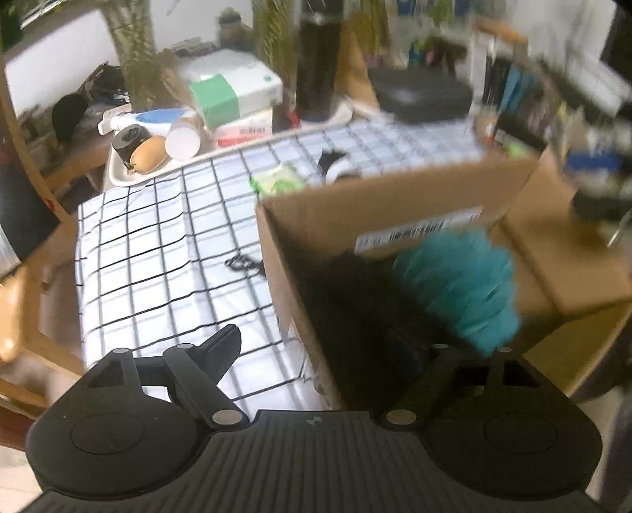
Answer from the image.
Operator: Who is nearer to the camera, point x=313, y=68 or point x=465, y=96?
A. point x=465, y=96
B. point x=313, y=68
Robot: B. point x=313, y=68
Operator: Where along the depth axis is point x=70, y=288, counting from the camera?
A. 75.7 cm
B. 45.2 cm
Robot: A. 75.7 cm
Operator: Okay, point x=215, y=30 versus point x=352, y=160: which one's closer to the camera?
A. point x=352, y=160
B. point x=215, y=30
Robot: A. point x=352, y=160
Operator: Please identify which of point x=124, y=425 and point x=395, y=74 is nearest the camera.
A. point x=395, y=74
B. point x=124, y=425
Robot: B. point x=124, y=425
Operator: Please compute the straight-line distance between point x=465, y=96 and point x=215, y=30.
A. 37.4 cm
B. 76.3 cm
Robot: B. 76.3 cm
